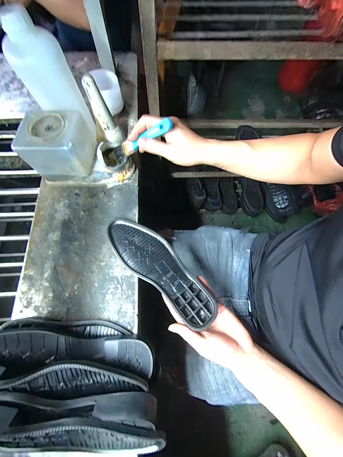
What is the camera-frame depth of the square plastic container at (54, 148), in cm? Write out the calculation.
Opposite edges: (11, 144), (97, 144)
Physical size parallel to the image plane ≈ 17.7 cm
Apparent size = 97 - 11 = 86 px
Focal length ≈ 180 px
Distance = focal length * physical size / apparent size = 180 * 17.7 / 86 = 37.0 cm
